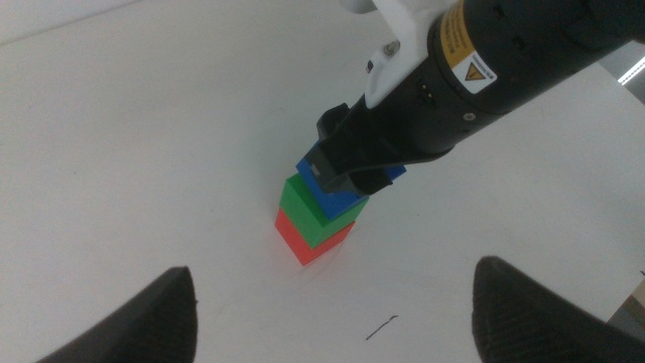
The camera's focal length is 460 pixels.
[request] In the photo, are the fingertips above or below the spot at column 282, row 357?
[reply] above
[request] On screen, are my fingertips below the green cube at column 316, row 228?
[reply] yes
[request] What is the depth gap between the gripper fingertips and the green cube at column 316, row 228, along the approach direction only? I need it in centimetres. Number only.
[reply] 22.1
